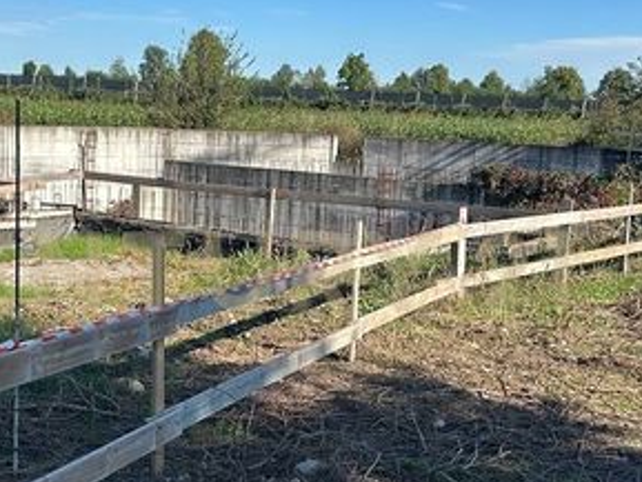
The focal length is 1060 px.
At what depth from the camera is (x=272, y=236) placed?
16.6 meters

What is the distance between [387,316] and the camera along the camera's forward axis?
8846mm

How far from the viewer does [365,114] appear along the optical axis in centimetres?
5419

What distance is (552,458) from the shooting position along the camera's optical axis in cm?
601

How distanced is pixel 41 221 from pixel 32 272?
3.45 metres

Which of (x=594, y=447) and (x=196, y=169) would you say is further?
(x=196, y=169)

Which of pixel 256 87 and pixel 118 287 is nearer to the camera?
pixel 118 287

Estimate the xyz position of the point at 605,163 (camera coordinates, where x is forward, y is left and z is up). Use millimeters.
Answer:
(25073, -6522, 1781)

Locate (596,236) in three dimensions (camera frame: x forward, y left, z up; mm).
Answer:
(15173, -3835, 54)

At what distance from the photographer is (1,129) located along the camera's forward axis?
2291cm

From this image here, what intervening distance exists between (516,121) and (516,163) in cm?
2949

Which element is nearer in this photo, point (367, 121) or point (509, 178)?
point (509, 178)

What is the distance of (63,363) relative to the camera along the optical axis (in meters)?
4.14

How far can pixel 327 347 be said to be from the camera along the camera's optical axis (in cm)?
738

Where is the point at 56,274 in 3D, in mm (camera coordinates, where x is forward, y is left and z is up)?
(13813, 3521, -442)

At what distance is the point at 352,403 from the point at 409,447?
37.0 inches

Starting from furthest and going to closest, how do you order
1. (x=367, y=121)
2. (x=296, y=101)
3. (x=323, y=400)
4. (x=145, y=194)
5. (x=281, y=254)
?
(x=296, y=101) > (x=367, y=121) > (x=145, y=194) > (x=281, y=254) > (x=323, y=400)

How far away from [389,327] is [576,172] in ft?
51.7

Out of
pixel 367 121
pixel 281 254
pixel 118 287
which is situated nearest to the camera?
pixel 118 287

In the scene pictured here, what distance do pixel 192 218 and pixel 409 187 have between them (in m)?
5.63

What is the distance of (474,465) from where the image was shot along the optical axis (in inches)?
227

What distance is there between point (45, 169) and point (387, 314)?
1610 cm

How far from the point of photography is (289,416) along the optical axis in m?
6.50
